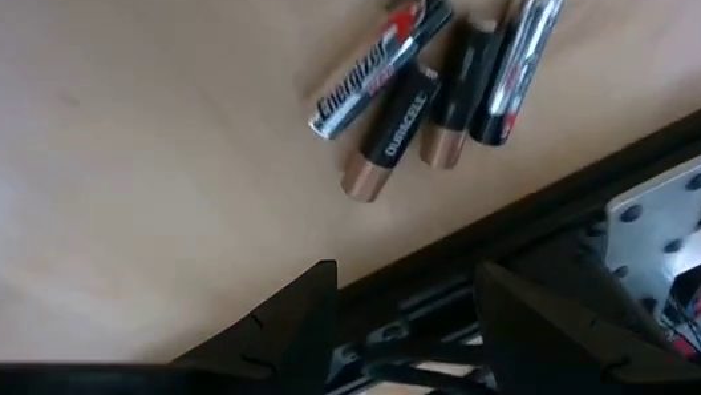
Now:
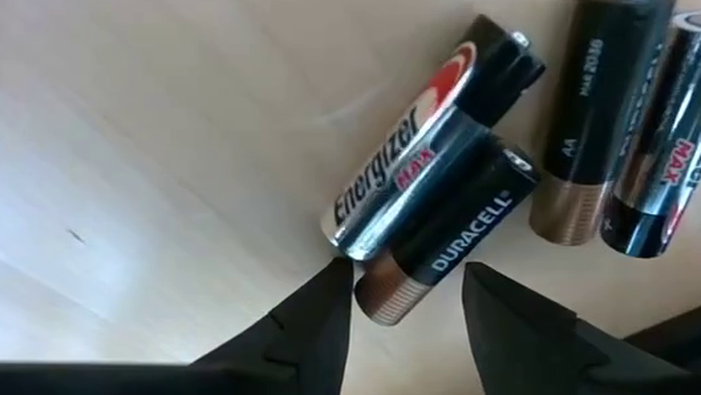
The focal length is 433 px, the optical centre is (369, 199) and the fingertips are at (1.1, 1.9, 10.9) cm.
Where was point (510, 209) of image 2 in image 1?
[425, 105]
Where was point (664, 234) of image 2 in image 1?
[505, 130]
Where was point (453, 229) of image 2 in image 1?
[394, 122]
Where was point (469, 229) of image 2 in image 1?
[403, 121]
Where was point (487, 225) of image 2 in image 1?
[414, 118]
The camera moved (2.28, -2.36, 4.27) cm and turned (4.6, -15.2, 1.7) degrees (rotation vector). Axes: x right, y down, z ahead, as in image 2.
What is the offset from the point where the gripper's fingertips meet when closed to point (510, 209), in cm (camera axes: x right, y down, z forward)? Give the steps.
Match in image 1: (425, 105)
Lens distortion: small
Corrected for the turn = (425, 105) rotated by (-4.6, 15.2, -1.7) degrees = (545, 132)
Shift in y = 132 - 209 = -77 px
Pixels from centre = 132 - 199 = -67 px
Depth = (focal length * move down - pixels from centre * move ahead) / shift = (433 * (-2.36) - (-67) * 4.27) / (-77) = (-1021.88 - (-286.09)) / (-77) = -735.79 / (-77) = 9.6 cm
Right of the camera = (x - centre x) * depth / focal length = (510 - 369) * 9.6 / 433 = 3.1 cm
Down from the camera = (y - centre y) * depth / focal length = (209 - 199) * 9.6 / 433 = 0.2 cm
Offset = (right, down, depth) - fingertips = (3.1, 0.2, 9.6) - (1.1, 1.9, 10.9) = (2.0, -1.7, -1.3) cm
Is that point where the fingertips would close? no
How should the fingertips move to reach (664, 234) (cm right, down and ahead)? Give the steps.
Match in image 1: (505, 130)
Lens distortion: small
Corrected for the turn = (505, 130) rotated by (-4.6, 15.2, -1.7) degrees = (642, 152)
Shift in y = 152 - 234 = -82 px
Pixels from centre = 152 - 199 = -47 px
Depth = (focal length * move down - pixels from centre * move ahead) / shift = (433 * (-2.36) - (-47) * 4.27) / (-82) = (-1021.88 - (-200.69)) / (-82) = -821.19 / (-82) = 10.0 cm
Right of the camera = (x - centre x) * depth / focal length = (664 - 369) * 10.0 / 433 = 6.8 cm
Down from the camera = (y - centre y) * depth / focal length = (234 - 199) * 10.0 / 433 = 0.8 cm
Offset = (right, down, depth) - fingertips = (6.8, 0.8, 10.0) - (1.1, 1.9, 10.9) = (5.7, -1.1, -0.9) cm
Is that point where the fingertips would close? no
